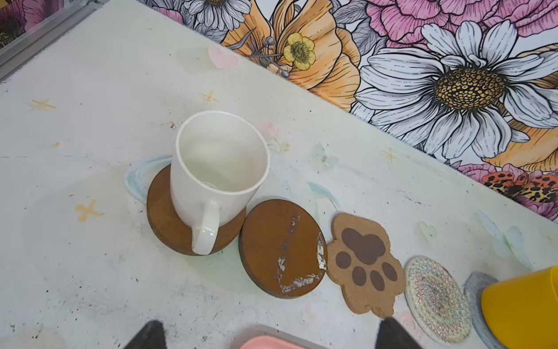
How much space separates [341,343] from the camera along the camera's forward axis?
327 millimetres

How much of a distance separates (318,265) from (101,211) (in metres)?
0.237

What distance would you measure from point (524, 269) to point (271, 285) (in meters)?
0.482

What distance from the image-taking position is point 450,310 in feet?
1.330

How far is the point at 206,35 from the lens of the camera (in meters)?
0.537

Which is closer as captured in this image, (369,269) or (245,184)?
(245,184)

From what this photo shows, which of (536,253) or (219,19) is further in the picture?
(536,253)

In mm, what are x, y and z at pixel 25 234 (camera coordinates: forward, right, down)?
(261, -224, 50)

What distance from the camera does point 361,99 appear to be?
564 mm

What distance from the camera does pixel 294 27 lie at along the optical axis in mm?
495

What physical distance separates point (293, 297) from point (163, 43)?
1.281ft

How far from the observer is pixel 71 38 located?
0.390 meters

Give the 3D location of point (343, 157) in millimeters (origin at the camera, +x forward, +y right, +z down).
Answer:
(486, 103, -27)

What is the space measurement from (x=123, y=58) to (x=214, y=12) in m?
0.180

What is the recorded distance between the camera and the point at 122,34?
1.413ft

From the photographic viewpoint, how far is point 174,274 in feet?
0.963

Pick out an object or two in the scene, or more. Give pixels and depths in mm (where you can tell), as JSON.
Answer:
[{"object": "bare tan paw-shaped mat", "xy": [364, 268], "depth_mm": 382}, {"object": "plain white mug", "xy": [217, 169]}, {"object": "dark brown wooden disc", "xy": [166, 215], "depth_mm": 307}, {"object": "bare clear patterned disc", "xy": [435, 300]}]

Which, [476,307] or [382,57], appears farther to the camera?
[382,57]
